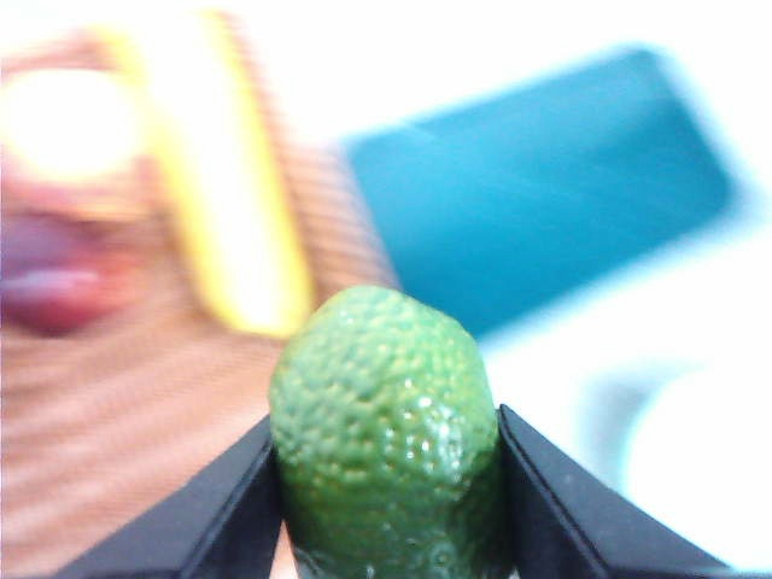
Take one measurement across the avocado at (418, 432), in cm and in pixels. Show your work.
Real span ≈ 4.2 cm
Edge pixels: (274, 445), (498, 426)
Span in pixels = √((498 − 274)² + (445 − 426)²) = 225 px
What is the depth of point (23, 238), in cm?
24.3
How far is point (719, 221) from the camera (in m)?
0.380
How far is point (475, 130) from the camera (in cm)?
37.0
